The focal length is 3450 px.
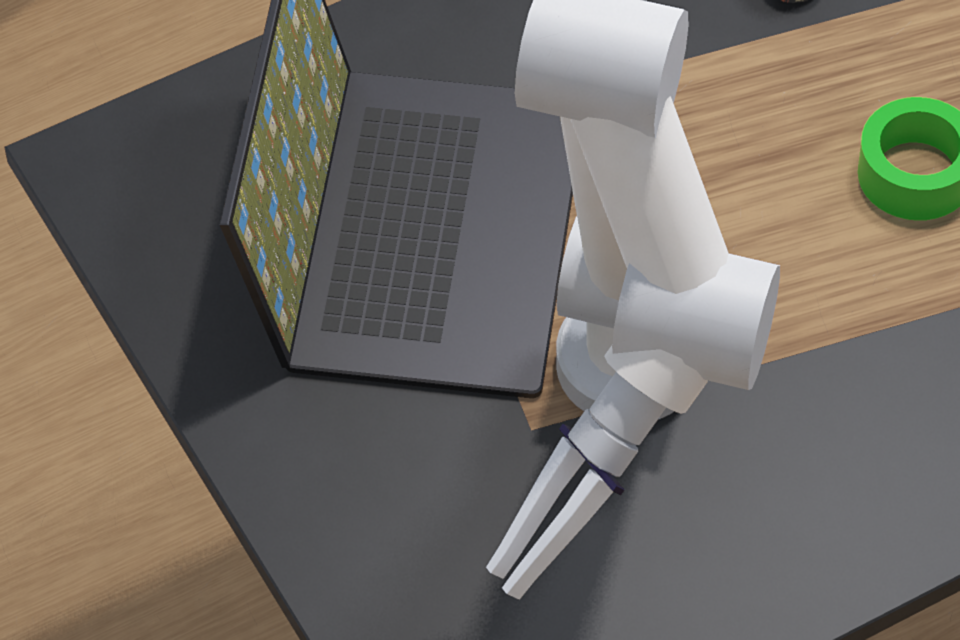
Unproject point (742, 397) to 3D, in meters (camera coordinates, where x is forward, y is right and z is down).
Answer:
(3.130, 0.238, 0.070)

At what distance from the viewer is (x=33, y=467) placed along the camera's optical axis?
4.171 metres

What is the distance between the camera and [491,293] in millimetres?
3185

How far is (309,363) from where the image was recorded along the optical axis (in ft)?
10.313

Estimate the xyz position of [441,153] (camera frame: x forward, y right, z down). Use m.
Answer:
(3.279, -0.037, -0.158)

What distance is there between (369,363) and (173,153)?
319mm

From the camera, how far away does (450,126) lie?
329.8 cm

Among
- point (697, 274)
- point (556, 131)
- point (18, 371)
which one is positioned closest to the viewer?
point (697, 274)

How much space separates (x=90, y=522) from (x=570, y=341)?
1.161 meters

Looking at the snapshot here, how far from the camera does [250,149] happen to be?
303.4 centimetres

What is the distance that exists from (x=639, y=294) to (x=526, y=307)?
54.2 centimetres

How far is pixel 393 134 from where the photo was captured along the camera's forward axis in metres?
3.293

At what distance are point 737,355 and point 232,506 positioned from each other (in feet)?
2.041

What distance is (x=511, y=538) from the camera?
8.958ft

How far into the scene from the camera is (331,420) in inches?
122.93

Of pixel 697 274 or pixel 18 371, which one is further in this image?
pixel 18 371

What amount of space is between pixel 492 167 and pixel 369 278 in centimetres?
17.2

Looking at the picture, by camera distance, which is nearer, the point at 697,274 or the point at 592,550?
the point at 697,274

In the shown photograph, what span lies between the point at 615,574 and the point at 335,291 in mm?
391

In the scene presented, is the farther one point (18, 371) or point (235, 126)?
point (18, 371)

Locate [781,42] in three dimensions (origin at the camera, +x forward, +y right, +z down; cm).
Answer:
(336.8, 29.4, -27.1)

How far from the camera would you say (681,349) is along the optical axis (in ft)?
8.673

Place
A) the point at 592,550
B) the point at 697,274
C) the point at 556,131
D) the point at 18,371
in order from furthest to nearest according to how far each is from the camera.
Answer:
the point at 18,371
the point at 556,131
the point at 592,550
the point at 697,274
